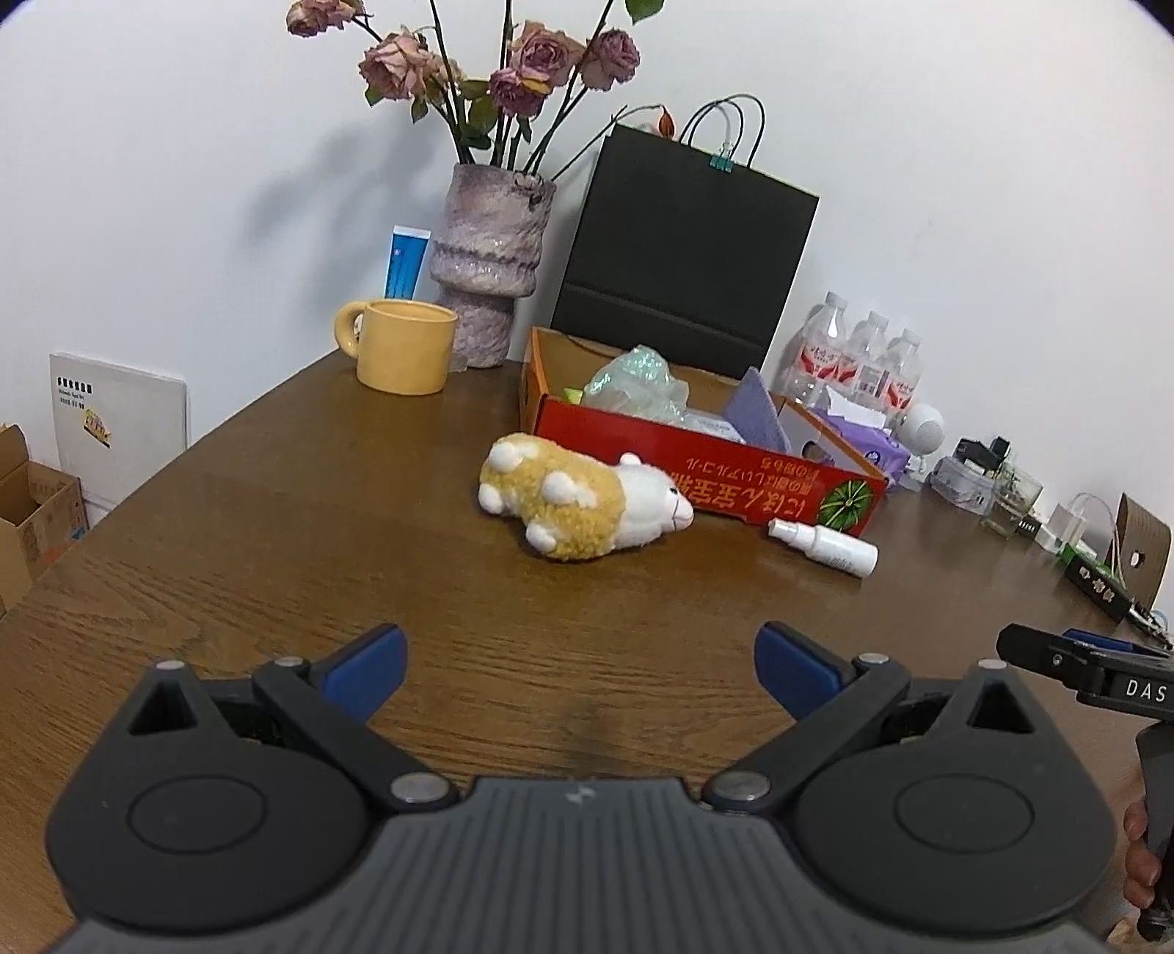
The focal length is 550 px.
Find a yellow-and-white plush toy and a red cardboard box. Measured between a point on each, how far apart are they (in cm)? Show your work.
Yellow-and-white plush toy: pixel (580, 508), depth ≈ 30.3 cm
Red cardboard box: pixel (731, 478), depth ≈ 42.5 cm
Gap in the image plane ≈ 12.1 cm
Depth gap = 42.5 - 30.3 = 12.2 cm
Total distance = sqrt(gap in the image plane^2 + depth gap^2) = sqrt(12.1^2 + 12.2^2) = 17.2 cm
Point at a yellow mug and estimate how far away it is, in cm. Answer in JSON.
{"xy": [401, 349], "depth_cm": 47.9}
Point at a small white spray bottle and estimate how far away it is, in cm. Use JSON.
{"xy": [829, 548], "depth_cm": 41.3}
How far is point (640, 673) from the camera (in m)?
0.261
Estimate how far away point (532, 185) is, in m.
0.532
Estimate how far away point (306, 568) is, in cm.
25.9
